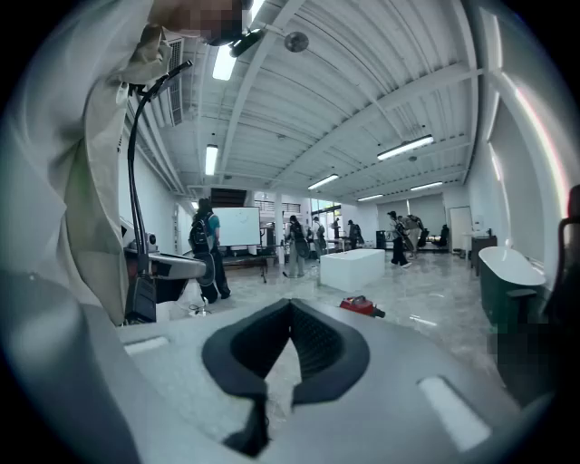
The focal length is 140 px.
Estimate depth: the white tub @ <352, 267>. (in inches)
~83.6 in

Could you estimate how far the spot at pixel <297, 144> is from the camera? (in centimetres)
~266.8 cm

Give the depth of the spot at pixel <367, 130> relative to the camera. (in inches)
~83.1 in

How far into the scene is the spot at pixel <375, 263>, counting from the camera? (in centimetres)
~258.0 cm

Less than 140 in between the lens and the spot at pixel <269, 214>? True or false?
false

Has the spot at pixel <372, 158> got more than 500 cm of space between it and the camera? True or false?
false

